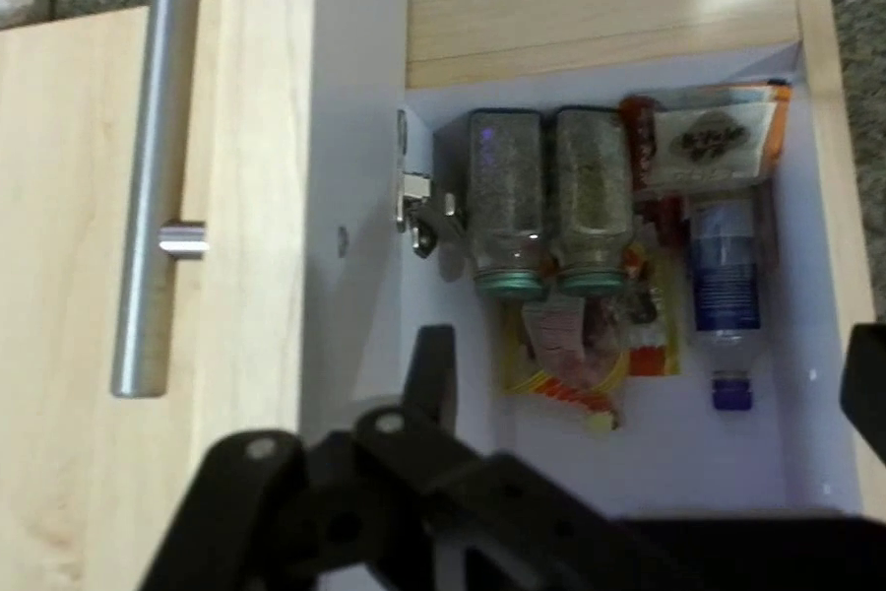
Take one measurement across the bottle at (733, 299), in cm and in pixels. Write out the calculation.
Actual size ≈ 5.1 cm
Endpoints: (692, 303), (759, 298)
Size in pixels = sqrt((759 - 692)^2 + (303 - 298)^2) = 67 px
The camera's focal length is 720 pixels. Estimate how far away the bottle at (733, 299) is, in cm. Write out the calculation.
Distance from the camera = focal length * actual size / size in pixels = 720 * 5.1 / 67 = 54.8 cm
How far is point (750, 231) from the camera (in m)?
0.558
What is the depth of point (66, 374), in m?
0.408
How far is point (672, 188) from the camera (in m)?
0.509
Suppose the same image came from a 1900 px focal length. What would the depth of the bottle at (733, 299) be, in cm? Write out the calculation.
Distance from the camera = focal length * actual size / size in pixels = 1900 * 5.1 / 67 = 144.6 cm
